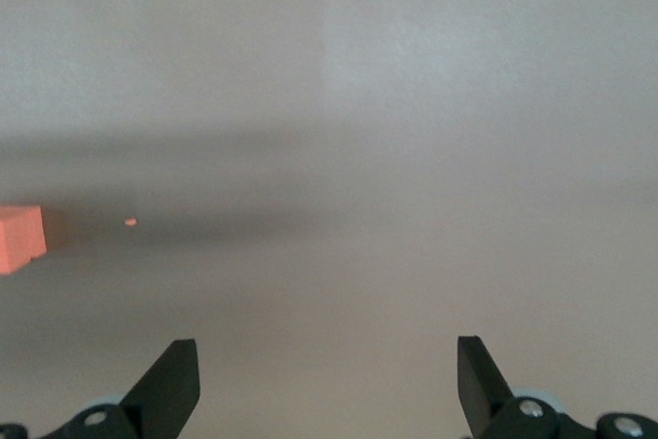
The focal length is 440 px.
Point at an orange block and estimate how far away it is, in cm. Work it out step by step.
Position in the image: (16, 237)
Endpoints: (18, 205), (18, 269)
Size in the image = 269 − 205 = 64 px
Physical size ≈ 7.6 cm
Depth = focal length × physical size / size in the image = 440 × 7.6 / 64 = 52.2 cm
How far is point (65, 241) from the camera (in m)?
0.535
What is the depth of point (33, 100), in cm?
49.7
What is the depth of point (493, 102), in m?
0.517
